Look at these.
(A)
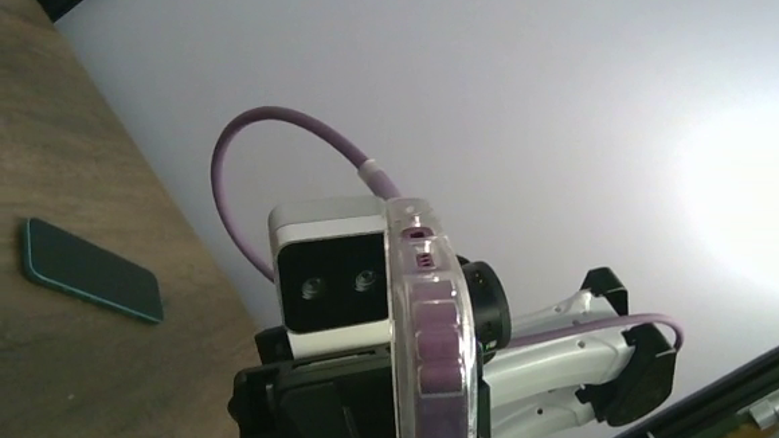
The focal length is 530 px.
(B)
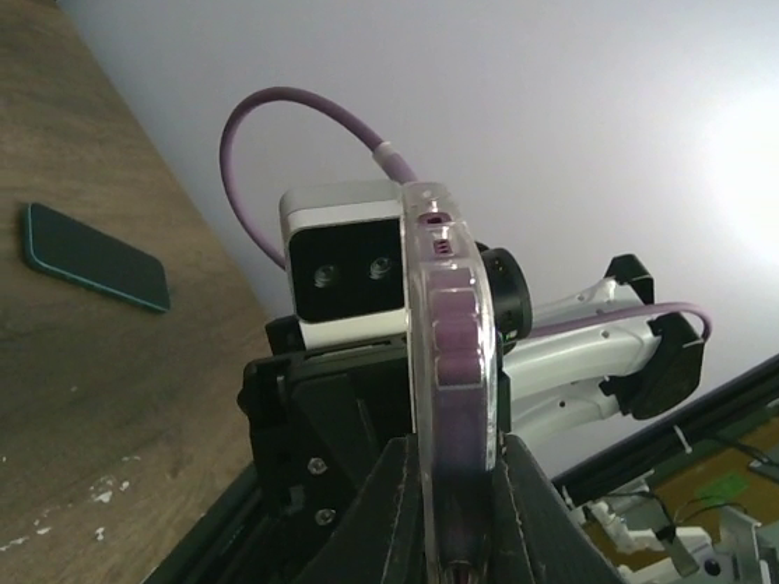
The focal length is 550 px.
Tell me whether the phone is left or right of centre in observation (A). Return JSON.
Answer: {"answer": "left"}
